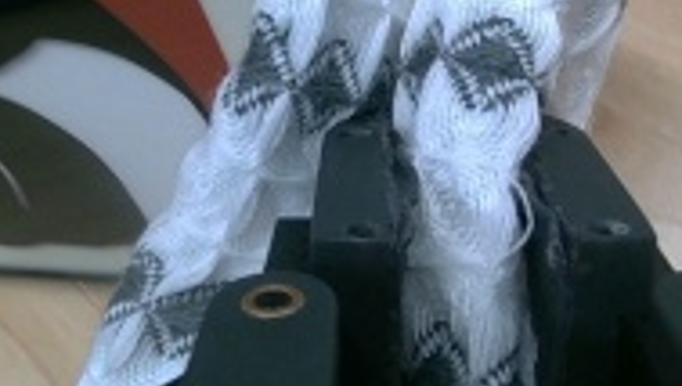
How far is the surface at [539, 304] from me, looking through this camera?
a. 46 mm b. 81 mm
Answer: b.
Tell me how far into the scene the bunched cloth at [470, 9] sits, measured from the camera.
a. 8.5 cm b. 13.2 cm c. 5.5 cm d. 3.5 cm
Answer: a.
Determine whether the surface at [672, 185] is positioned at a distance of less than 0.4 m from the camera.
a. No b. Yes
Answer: b.
